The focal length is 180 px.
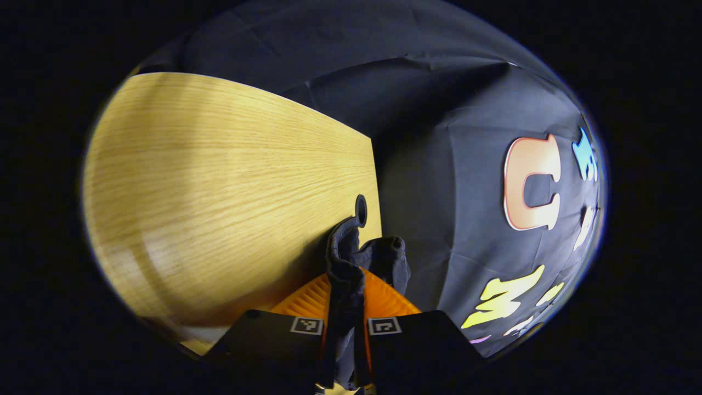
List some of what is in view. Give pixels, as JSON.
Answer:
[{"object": "cuffs", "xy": [351, 263]}, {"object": "tabletop", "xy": [219, 181]}]

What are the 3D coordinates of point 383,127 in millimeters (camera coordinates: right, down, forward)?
(80, -199, 379)

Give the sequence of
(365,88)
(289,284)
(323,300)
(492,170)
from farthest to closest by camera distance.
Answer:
1. (365,88)
2. (492,170)
3. (289,284)
4. (323,300)

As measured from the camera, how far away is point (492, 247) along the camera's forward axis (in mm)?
322

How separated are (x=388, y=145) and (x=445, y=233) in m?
0.27

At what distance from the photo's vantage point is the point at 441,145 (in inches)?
12.65

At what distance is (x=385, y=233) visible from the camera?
1.361 ft

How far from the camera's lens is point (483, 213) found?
1.042 ft

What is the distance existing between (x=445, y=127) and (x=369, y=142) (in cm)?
17.5

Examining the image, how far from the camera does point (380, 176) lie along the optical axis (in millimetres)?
395

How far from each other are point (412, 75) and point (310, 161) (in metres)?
0.40

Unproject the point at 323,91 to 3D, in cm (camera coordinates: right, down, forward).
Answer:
(-7.4, -34.0, 39.0)

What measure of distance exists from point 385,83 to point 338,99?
133 millimetres

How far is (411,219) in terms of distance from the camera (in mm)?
382

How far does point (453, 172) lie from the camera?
0.32 meters

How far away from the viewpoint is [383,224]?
0.41 meters

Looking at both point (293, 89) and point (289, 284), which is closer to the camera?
point (289, 284)

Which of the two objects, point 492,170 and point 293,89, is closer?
point 492,170
